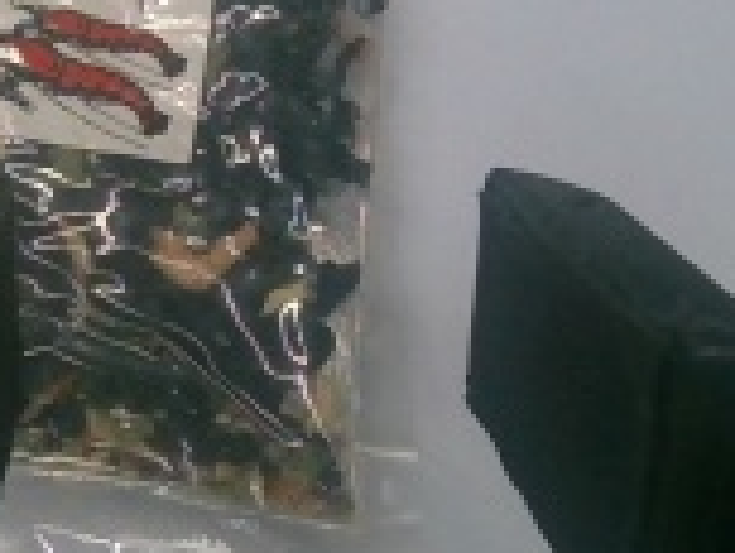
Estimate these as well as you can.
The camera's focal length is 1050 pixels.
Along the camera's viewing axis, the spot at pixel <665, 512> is 0.079 m out.
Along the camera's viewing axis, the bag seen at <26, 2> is 0.206 m out.
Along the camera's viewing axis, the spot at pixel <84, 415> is 0.174 m out.
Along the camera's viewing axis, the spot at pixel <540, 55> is 0.247 m out.
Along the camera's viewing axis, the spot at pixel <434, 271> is 0.217 m out.
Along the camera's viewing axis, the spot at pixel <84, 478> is 0.174 m out.
